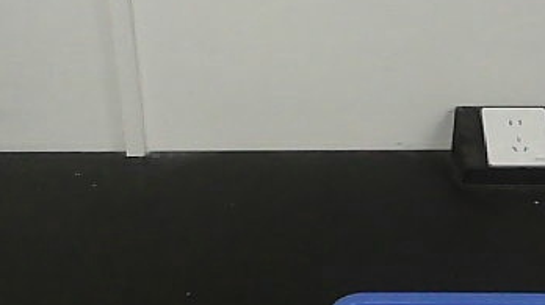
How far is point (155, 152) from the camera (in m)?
1.058
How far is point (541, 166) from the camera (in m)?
0.979
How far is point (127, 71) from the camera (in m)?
1.001
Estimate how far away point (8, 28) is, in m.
0.998
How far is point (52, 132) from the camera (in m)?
1.055
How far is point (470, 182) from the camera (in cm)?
97.9
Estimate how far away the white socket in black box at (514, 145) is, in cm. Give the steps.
Actual span ≈ 10.9 cm
Endpoints: (514, 105), (514, 185)
Span in the image = 185 − 105 = 80 px
Focal length ≈ 770 px
Distance from the camera = focal length × actual span / span in the image = 770 × 10.9 / 80 = 104.9 cm
